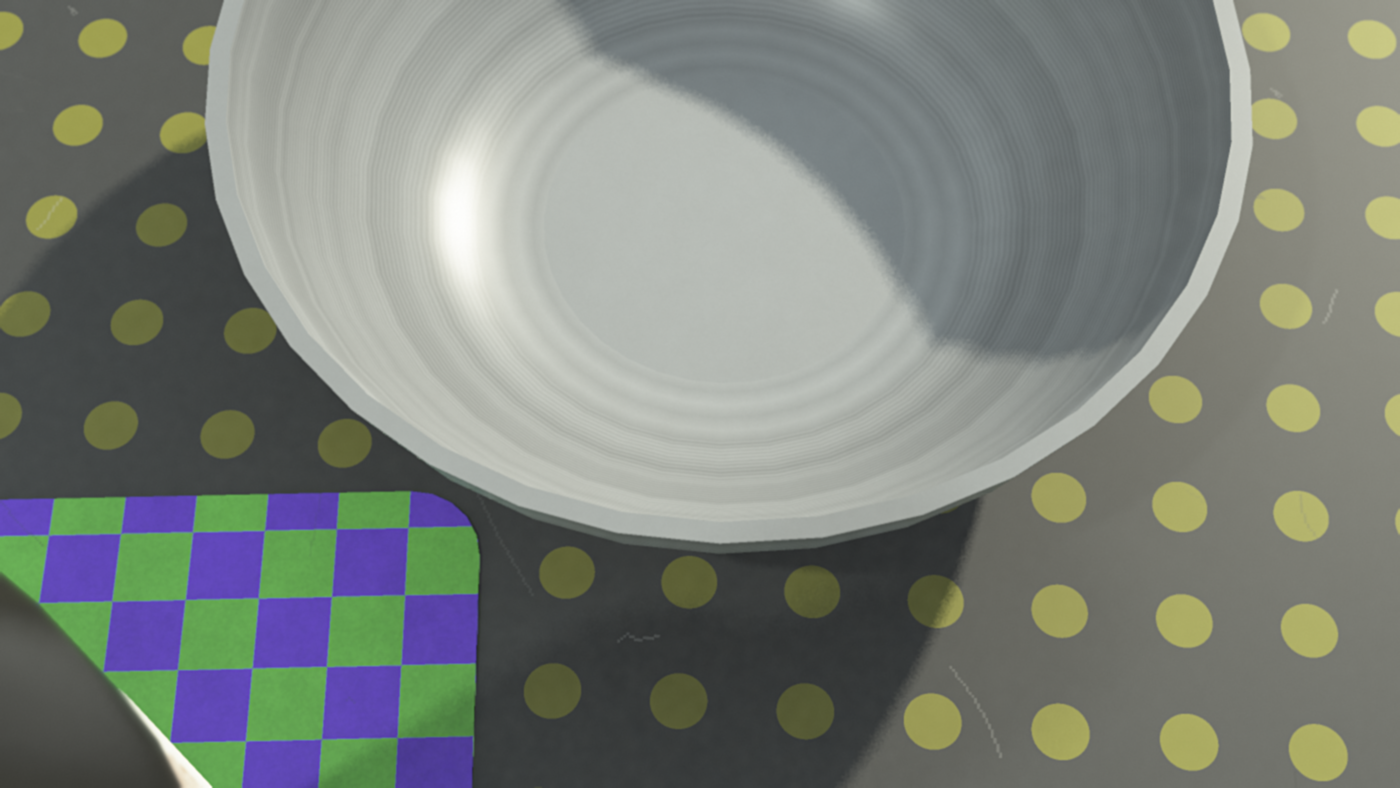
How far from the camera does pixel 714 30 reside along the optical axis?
1.075 ft

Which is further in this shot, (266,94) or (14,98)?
(14,98)

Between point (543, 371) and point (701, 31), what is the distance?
0.243 ft

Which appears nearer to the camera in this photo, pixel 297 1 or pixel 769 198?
pixel 297 1

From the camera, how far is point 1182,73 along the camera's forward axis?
283mm

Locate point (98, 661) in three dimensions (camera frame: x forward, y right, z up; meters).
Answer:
(0.278, -0.092, -0.041)

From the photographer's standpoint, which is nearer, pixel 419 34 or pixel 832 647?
pixel 832 647

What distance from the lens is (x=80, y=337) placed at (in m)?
0.30

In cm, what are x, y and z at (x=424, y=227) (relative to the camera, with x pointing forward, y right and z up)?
(30.2, -4.6, 2.8)

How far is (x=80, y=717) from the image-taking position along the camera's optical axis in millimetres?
129

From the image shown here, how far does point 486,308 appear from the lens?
0.984 ft

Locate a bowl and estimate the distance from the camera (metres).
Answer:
(730, 238), 0.309 metres

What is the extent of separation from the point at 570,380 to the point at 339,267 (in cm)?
4.1

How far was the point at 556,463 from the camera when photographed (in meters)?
0.28

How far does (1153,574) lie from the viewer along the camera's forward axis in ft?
0.94

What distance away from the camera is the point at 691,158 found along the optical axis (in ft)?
1.04

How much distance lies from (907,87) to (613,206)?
0.06 m

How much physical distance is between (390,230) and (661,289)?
1.80 inches
